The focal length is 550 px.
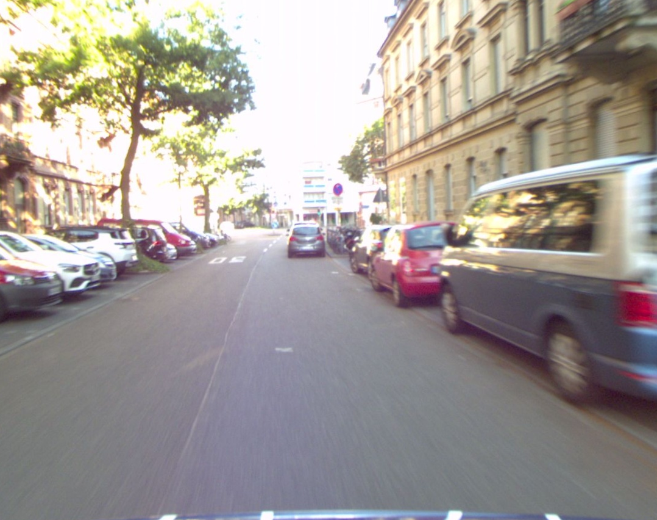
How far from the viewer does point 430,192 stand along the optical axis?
28.8 meters

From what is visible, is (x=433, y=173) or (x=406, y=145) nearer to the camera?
(x=433, y=173)

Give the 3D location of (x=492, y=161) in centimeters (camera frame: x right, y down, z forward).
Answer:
(557, -351, 2017)

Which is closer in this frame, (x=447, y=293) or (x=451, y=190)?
(x=447, y=293)

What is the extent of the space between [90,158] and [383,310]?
32.3 m

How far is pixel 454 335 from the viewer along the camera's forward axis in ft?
24.6

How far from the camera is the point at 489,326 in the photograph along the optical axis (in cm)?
616

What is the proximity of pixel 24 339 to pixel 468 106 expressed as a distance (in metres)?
19.0

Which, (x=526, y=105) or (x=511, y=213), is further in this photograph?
(x=526, y=105)

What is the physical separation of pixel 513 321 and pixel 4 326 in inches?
338

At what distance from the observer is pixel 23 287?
9.13m

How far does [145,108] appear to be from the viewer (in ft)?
64.9

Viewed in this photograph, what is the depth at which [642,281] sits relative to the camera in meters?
3.84

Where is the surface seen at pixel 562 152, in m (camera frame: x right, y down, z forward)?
(5.95, -2.84, 15.15)

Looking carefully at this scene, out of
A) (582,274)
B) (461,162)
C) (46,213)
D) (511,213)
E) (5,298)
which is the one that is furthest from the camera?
(46,213)

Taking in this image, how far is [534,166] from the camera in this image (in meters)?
17.3

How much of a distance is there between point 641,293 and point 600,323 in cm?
38

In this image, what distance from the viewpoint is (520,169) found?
697 inches

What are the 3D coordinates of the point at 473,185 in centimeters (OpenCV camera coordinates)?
(561, -305, 2291)

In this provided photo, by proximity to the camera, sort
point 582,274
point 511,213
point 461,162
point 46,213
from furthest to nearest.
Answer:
1. point 46,213
2. point 461,162
3. point 511,213
4. point 582,274

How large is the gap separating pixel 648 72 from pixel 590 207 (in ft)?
31.4

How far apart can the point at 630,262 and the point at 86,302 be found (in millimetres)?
11714

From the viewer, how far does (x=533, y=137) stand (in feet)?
56.6
